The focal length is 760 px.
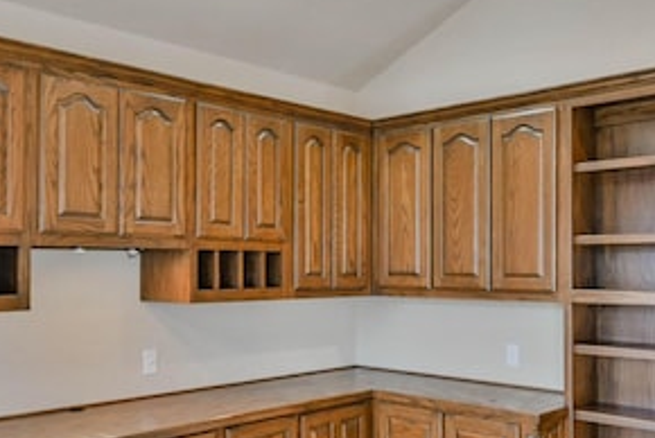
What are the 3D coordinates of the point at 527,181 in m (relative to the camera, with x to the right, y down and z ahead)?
(1.02, -0.18, 3.80)

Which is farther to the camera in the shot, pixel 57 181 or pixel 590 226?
pixel 590 226

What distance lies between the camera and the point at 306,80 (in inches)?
186

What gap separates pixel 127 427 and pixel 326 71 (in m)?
2.49

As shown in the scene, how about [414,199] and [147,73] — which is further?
[414,199]

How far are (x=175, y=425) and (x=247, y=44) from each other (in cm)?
211

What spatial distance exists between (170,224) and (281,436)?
1.15 metres

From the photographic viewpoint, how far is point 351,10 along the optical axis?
166 inches

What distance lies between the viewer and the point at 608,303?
141 inches

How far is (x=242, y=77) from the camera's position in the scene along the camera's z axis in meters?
4.40

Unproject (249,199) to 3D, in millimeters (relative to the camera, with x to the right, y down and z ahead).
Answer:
(-390, -91, 3903)

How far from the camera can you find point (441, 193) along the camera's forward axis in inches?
165

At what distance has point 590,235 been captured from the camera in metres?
3.67

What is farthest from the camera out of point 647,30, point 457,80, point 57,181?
point 457,80

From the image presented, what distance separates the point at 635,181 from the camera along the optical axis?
3741 mm

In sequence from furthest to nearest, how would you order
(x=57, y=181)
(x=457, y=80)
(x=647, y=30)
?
(x=457, y=80)
(x=647, y=30)
(x=57, y=181)

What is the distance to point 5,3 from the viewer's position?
3458 millimetres

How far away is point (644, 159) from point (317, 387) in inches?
82.3

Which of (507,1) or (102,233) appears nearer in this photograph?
(102,233)

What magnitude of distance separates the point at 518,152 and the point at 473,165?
0.28m

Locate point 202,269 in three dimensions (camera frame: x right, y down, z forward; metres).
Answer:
(-0.61, 0.26, 3.78)

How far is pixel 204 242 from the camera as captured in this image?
145 inches

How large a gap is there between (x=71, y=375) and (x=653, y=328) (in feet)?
9.26
